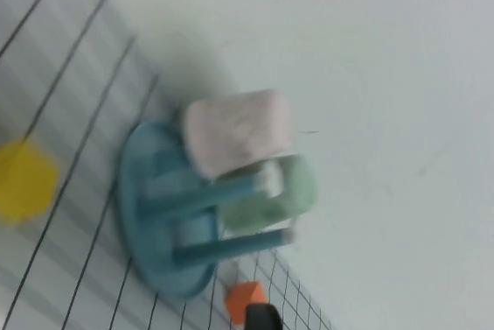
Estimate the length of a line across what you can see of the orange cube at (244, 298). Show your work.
True size ≈ 5.1 cm
Edges: (229, 312), (260, 285)
Apparent size = √((260 − 229)² + (312 − 285)²) = 41 px
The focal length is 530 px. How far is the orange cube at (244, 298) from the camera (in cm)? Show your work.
Depth = focal length × true size ÷ apparent size = 530 × 5.1 ÷ 41 = 65.9 cm
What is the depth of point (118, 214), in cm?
49.2
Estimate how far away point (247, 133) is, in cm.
49.0
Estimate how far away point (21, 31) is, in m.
0.43
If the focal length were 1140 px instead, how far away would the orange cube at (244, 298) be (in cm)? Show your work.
Depth = focal length × true size ÷ apparent size = 1140 × 5.1 ÷ 41 = 141.8 cm
